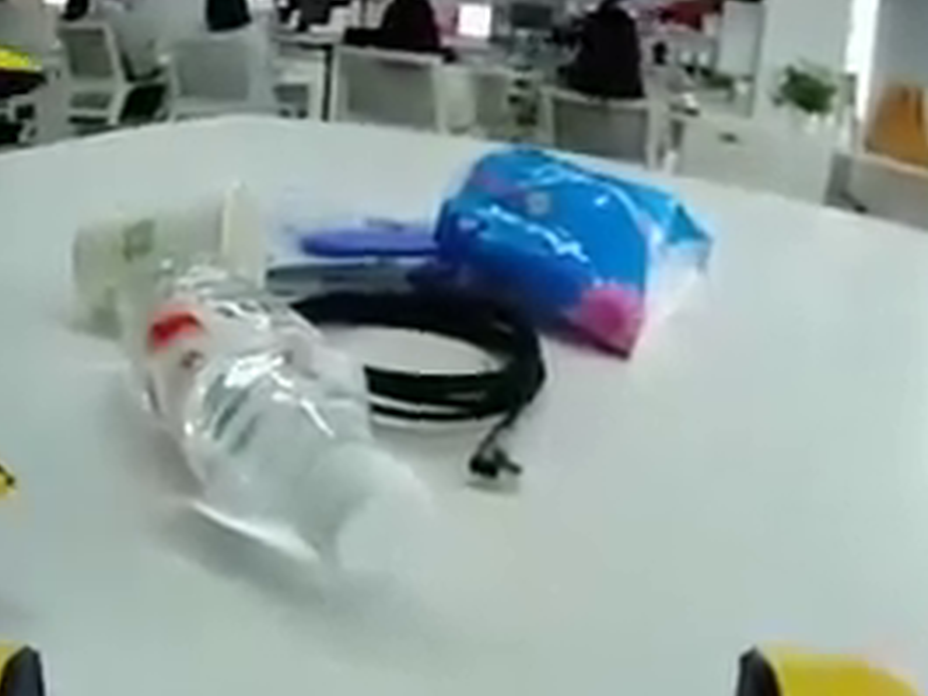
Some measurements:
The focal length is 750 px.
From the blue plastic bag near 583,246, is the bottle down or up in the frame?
down

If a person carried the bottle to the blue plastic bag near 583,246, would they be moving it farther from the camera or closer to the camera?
farther

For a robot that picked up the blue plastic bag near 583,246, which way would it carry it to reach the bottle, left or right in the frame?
left

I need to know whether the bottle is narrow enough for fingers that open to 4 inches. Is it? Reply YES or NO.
YES

